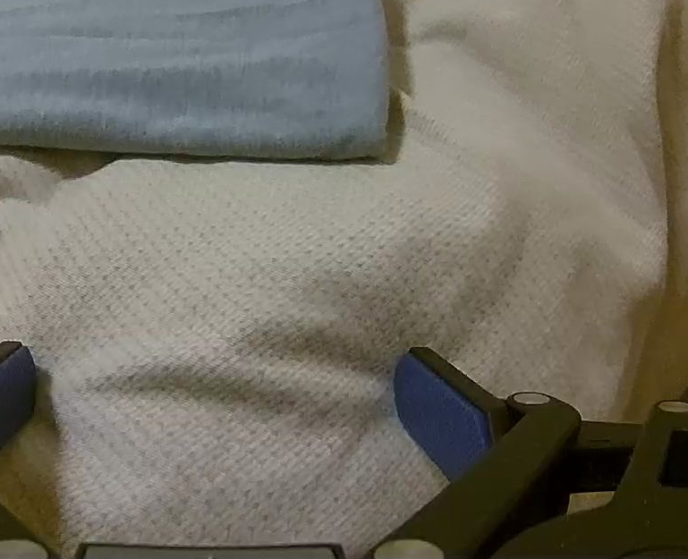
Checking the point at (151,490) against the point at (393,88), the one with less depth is the point at (151,490).
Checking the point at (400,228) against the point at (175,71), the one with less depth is the point at (400,228).
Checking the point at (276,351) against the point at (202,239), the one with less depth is the point at (276,351).
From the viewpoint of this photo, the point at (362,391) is 138 millimetres away.
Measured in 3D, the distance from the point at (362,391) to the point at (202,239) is 54 millimetres.
